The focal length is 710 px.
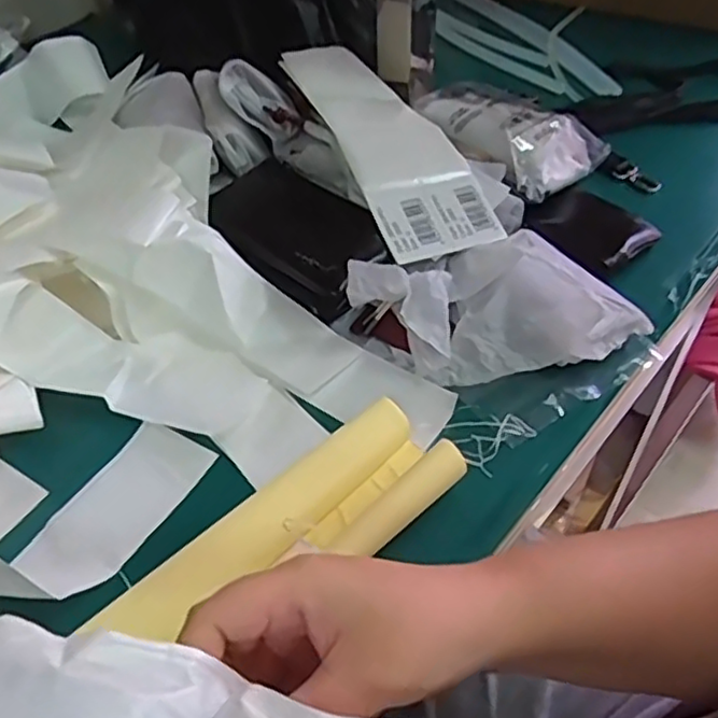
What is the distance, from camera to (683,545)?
0.330 m

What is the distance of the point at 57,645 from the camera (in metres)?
0.243

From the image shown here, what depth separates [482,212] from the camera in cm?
55.7

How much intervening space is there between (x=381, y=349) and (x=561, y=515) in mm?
796

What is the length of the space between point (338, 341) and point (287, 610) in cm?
28.5

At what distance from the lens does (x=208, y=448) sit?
1.525 feet

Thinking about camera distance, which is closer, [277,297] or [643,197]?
[277,297]

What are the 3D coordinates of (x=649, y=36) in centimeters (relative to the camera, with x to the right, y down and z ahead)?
(32.4, -35.9, 78.8)

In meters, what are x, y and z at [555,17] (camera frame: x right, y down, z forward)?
(0.236, -0.407, 0.852)

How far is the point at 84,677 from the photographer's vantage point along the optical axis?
8.95 inches

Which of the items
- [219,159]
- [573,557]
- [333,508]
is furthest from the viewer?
[219,159]

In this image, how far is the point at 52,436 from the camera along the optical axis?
0.467 m

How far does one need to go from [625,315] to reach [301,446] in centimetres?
24.2

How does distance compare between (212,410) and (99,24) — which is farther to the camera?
(99,24)

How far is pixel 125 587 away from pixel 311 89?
416mm

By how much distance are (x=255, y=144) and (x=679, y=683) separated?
1.657 feet

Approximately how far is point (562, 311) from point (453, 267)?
0.307 ft

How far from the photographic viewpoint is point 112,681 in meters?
0.229

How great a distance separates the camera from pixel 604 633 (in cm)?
29.9

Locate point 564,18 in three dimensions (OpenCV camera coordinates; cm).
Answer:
(24.3, -40.0, 83.9)

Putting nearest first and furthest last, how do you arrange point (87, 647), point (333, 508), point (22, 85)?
point (87, 647) < point (333, 508) < point (22, 85)

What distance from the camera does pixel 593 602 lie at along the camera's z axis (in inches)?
11.88

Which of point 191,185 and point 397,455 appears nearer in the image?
point 397,455
